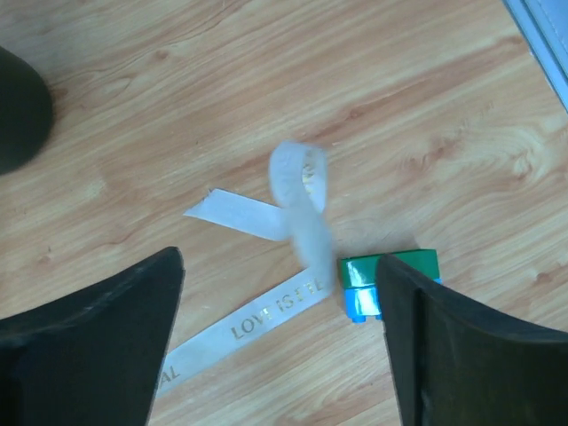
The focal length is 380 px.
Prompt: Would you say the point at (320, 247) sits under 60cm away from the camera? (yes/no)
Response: Yes.

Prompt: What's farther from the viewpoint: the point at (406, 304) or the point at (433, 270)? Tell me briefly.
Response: I'd go with the point at (433, 270).

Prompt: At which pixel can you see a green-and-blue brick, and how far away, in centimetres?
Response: (360, 272), 24.9cm

